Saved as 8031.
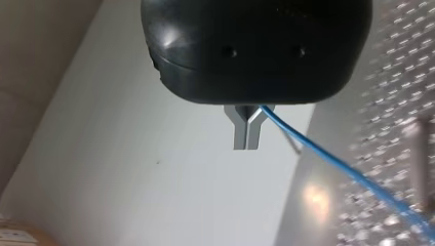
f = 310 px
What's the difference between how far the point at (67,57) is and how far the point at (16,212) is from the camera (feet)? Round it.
~1ft.

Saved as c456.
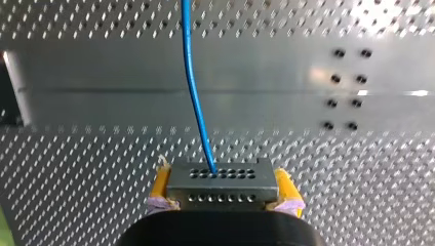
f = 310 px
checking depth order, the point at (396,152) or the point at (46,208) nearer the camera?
The point at (396,152).

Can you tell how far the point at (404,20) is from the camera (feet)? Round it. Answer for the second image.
~1ft.

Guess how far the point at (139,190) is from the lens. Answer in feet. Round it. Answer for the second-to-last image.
~5ft.

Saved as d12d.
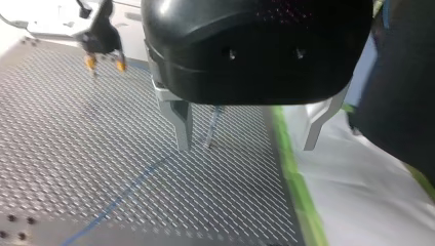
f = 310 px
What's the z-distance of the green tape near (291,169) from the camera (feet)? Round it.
~3ft.

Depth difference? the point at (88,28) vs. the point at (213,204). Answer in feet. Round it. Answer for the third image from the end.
~4ft.

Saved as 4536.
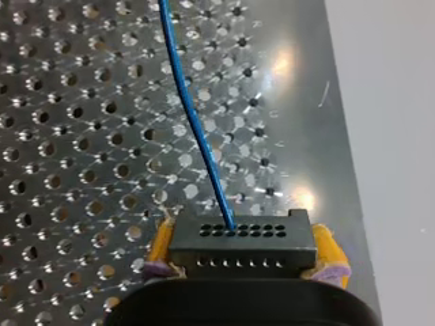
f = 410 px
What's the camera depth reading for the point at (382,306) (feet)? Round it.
~1ft.

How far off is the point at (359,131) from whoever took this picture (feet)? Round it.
~1ft.

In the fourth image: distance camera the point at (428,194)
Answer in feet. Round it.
~1ft.

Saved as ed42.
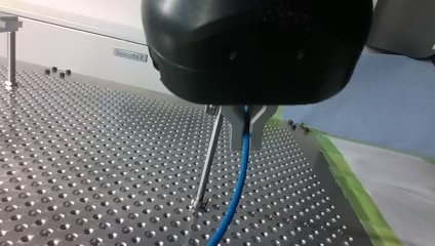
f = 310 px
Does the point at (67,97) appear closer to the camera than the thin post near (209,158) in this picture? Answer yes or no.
No.

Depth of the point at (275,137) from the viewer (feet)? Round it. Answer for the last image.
~2ft.

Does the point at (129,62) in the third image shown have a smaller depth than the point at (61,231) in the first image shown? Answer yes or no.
Yes.

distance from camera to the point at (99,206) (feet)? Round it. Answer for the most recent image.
~1ft.

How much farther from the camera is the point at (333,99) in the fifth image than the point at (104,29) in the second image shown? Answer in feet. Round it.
2ft.

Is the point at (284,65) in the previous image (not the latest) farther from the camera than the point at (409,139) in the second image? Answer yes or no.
No.

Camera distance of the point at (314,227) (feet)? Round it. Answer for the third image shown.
~2ft.

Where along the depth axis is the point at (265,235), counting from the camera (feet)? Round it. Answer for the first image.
~3ft.

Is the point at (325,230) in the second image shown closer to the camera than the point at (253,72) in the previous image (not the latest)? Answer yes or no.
No.

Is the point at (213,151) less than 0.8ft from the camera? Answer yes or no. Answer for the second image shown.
No.

